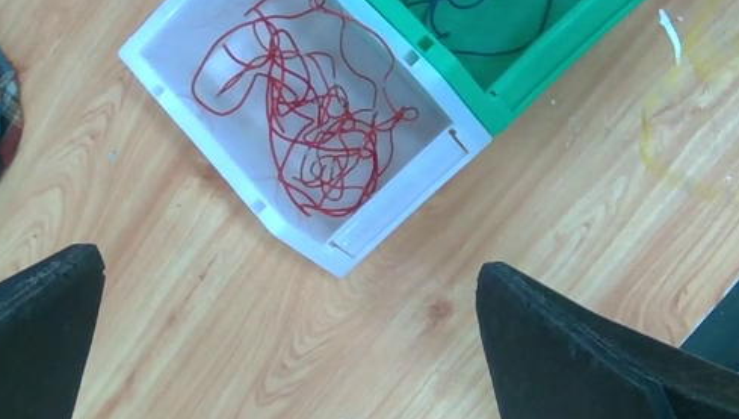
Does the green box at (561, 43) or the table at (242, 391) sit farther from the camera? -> The table
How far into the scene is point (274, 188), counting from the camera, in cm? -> 35.8 centimeters
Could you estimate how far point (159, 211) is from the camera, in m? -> 0.441 meters
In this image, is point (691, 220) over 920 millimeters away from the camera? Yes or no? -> No
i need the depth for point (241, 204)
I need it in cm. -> 43.3 centimeters
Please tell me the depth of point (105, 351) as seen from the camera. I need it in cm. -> 44.9 centimeters
